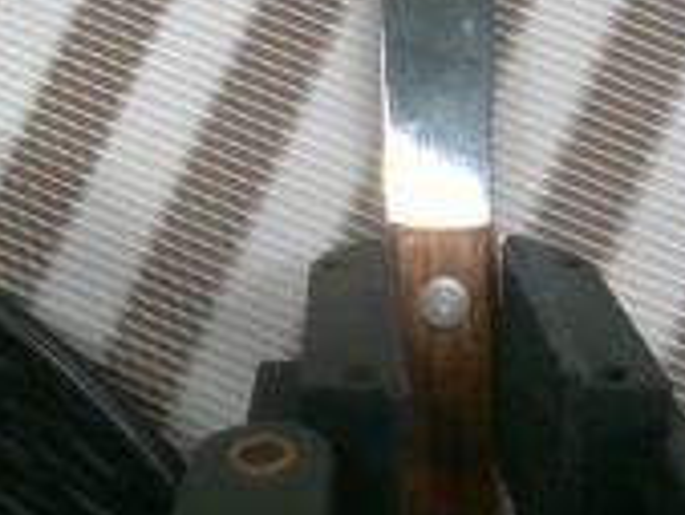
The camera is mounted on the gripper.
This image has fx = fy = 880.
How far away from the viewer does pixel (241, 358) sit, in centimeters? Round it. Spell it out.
Twelve centimetres

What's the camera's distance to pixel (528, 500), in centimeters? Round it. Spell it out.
Eight centimetres

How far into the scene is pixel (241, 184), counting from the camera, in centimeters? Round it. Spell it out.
Twelve centimetres

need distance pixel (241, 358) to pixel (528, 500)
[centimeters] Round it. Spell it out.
Five centimetres

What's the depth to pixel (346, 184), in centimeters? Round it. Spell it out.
Twelve centimetres

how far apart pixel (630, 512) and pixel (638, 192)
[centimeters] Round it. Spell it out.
Five centimetres

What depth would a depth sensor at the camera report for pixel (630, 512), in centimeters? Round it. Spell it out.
Seven centimetres

